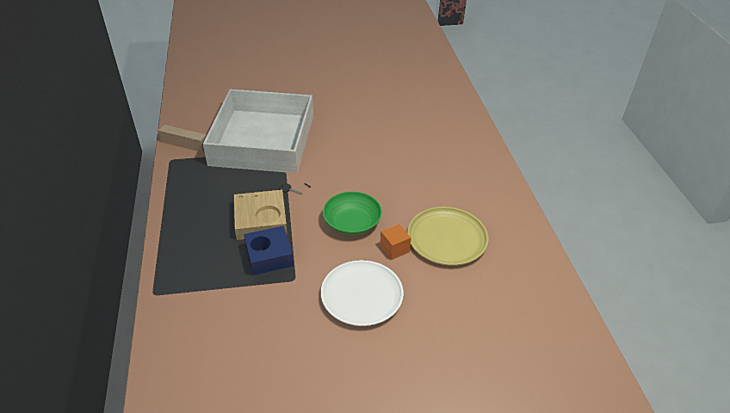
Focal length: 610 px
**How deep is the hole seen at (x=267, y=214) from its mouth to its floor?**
0.4 in

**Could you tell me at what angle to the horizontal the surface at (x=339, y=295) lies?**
0°

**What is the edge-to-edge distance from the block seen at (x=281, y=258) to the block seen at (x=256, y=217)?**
0.4 in

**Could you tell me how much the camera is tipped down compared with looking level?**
43°

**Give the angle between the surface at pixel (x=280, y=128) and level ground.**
0°

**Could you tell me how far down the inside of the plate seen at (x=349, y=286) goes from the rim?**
0.5 in

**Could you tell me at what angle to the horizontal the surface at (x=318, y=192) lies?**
0°

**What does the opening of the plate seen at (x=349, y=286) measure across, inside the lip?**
5.5 in

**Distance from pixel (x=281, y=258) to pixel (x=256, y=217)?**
5.2 in

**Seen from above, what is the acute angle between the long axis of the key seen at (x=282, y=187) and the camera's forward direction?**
65°

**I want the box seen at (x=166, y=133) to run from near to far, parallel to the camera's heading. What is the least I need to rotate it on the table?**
72°

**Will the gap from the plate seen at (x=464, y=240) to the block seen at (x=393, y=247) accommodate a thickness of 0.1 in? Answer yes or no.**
yes

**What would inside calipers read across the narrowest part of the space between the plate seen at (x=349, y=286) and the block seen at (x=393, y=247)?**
1.2 in

